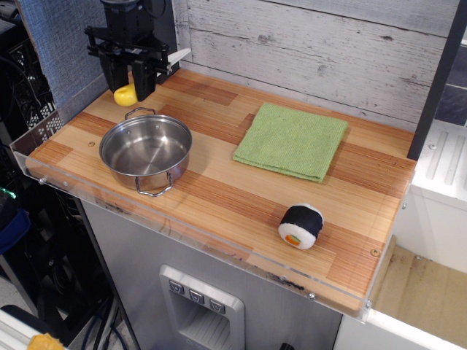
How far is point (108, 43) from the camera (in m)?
0.48
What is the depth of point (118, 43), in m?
0.46
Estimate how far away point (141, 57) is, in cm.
46.5
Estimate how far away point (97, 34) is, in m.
0.47
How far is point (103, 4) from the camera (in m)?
0.43
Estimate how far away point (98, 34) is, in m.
0.47
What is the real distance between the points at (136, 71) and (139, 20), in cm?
5.1
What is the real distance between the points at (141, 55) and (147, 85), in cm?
3.3
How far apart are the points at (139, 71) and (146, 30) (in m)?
0.04
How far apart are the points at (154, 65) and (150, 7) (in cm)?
6.1
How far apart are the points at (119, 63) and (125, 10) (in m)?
0.08
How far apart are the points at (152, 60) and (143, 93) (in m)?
0.04
